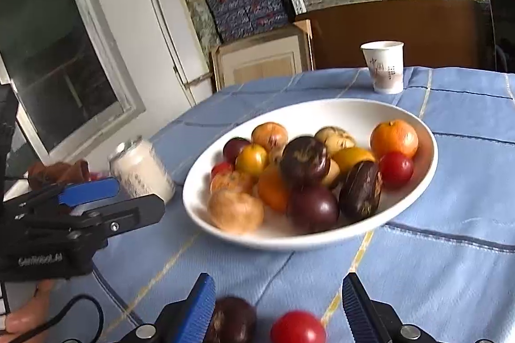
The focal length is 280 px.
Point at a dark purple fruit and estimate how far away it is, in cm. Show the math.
Position in the image: (305, 161)
Edge pixels: (279, 170), (328, 154)
Apparent span = sqrt((328 - 279)^2 + (170 - 154)^2) = 52 px
Actual span: about 3.7 cm
Depth = focal length * actual span / apparent span = 280 * 3.7 / 52 = 19.9 cm
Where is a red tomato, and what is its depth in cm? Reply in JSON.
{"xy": [298, 333], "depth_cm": 14.1}
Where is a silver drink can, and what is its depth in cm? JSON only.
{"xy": [142, 172], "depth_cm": 29.7}
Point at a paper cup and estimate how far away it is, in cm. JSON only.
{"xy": [383, 64], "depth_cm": 37.8}
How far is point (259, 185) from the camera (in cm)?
23.6
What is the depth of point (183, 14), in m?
1.27
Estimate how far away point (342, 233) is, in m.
0.17
